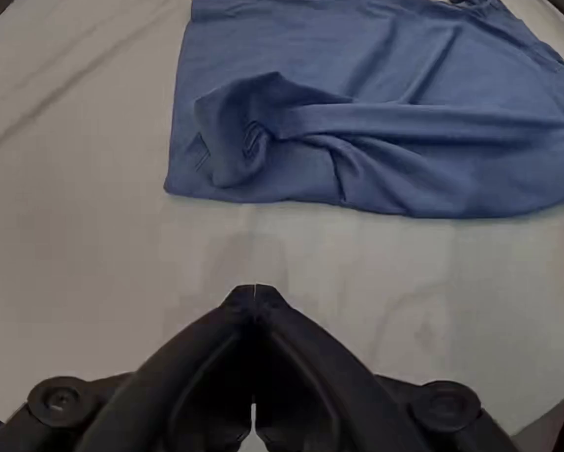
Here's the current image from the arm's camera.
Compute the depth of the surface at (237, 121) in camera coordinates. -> 7.5 in
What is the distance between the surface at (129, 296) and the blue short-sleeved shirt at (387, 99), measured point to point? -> 10.7 in
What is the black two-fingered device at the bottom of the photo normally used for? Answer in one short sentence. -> It is used for grasping and moving objects.
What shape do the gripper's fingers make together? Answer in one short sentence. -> They come together in an upside-down V with a narrow tip.
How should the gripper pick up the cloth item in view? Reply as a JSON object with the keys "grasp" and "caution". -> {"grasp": "Pinch a raised fold of the fabric between the fingertips and lift slowly.", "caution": "Avoid also pinching the surface underneath, and do not tug hard enough to stretch the fabric."}
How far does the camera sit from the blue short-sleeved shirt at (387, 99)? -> 9.2 in
